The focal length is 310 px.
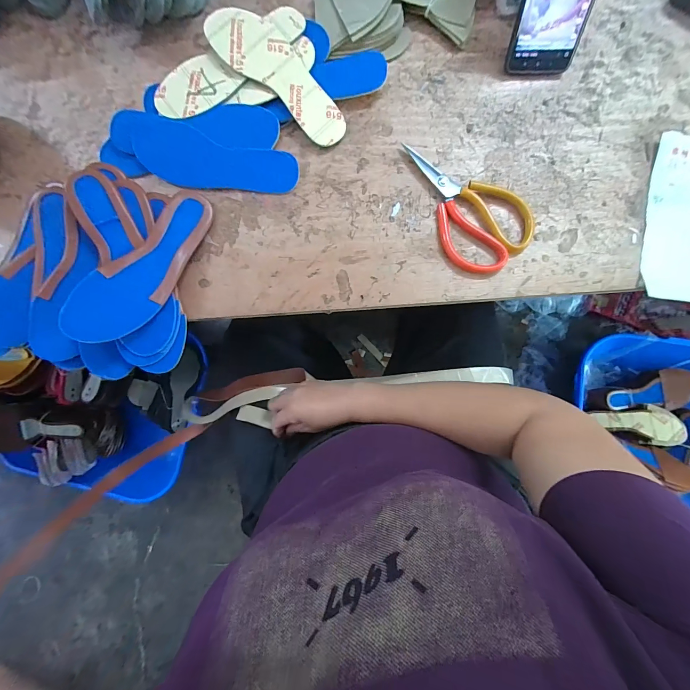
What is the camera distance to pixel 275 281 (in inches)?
15.30

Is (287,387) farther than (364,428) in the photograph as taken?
Yes

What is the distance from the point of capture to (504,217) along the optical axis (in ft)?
1.253

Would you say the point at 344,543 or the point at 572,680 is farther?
the point at 344,543

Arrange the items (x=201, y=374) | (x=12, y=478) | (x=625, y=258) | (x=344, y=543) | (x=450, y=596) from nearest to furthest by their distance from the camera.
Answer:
(x=450, y=596) → (x=344, y=543) → (x=625, y=258) → (x=201, y=374) → (x=12, y=478)

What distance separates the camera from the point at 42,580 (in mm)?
1085

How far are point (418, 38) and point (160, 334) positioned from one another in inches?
19.97

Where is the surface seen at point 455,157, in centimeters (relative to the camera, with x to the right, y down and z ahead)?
(13.9, -23.7, 39.6)

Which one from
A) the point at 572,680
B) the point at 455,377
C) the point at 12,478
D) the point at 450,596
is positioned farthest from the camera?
the point at 12,478

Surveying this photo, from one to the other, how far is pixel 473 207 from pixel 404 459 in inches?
11.98

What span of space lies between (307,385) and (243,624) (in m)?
0.281

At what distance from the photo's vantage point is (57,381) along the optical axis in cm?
86.8

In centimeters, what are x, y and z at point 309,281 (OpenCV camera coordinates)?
(-4.4, -7.8, 38.6)

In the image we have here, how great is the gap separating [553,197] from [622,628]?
0.409 meters

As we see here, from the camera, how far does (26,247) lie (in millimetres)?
387

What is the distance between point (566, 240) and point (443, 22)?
12.82 inches

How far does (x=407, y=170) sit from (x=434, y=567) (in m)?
0.410

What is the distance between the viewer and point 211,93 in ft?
1.313

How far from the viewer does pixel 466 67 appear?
0.411 m

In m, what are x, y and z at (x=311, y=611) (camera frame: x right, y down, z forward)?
(-0.019, 0.153, 0.180)

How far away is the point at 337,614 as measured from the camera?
0.172m

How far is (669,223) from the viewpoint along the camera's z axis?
0.367 m

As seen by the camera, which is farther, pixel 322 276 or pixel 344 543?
pixel 322 276
